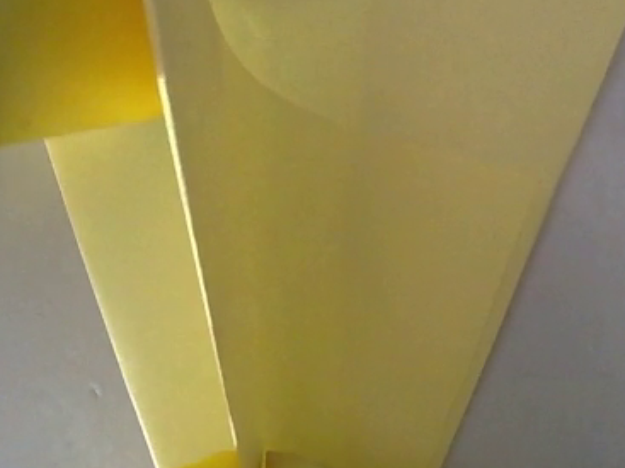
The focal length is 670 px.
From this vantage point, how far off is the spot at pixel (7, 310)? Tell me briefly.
About 113 millimetres from the camera.
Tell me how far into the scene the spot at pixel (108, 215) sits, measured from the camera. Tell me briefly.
About 110 millimetres.
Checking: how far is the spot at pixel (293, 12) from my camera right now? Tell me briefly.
Approximately 104 millimetres.
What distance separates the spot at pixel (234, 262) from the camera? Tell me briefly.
That's 104 millimetres.
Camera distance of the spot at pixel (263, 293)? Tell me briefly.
103 millimetres or so.
